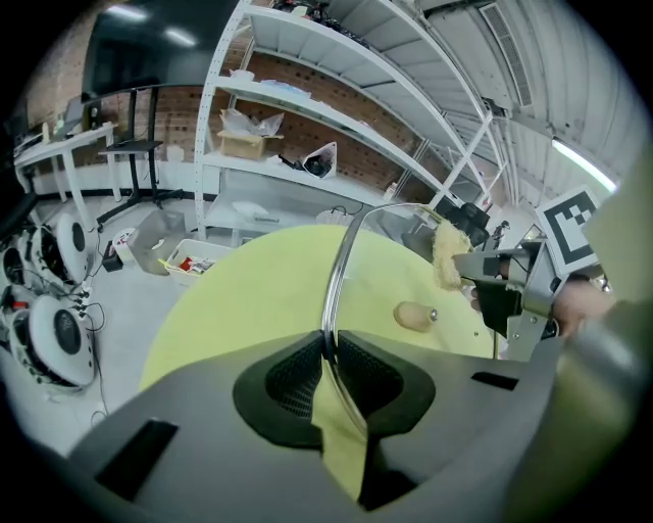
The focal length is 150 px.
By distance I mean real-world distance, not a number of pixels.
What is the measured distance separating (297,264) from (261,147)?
0.939m

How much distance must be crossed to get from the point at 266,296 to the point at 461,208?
6.744 ft

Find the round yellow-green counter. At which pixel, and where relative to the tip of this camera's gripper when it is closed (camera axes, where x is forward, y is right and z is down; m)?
[255,296], offset (0.035, -0.081, -0.011)

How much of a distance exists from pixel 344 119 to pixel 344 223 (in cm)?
76.6

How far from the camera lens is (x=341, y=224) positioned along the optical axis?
1.286 metres

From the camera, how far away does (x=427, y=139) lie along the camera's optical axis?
142.8cm

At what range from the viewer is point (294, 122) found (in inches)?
44.20

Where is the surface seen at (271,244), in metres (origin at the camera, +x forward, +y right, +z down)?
(0.197, -0.074, -0.014)

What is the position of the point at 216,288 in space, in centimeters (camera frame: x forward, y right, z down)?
(13.2, -11.0, 3.3)

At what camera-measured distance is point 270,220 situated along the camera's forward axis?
1.056 metres

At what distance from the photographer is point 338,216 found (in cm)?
122.2

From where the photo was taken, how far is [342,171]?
5.290 feet

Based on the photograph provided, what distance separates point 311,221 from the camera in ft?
4.567

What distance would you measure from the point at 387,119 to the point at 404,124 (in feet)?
0.721

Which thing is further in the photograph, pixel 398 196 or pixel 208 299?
pixel 398 196

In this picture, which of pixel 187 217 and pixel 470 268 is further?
pixel 187 217

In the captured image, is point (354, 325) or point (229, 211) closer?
point (354, 325)

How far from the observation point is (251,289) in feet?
0.487

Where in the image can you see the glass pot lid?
(342, 260)
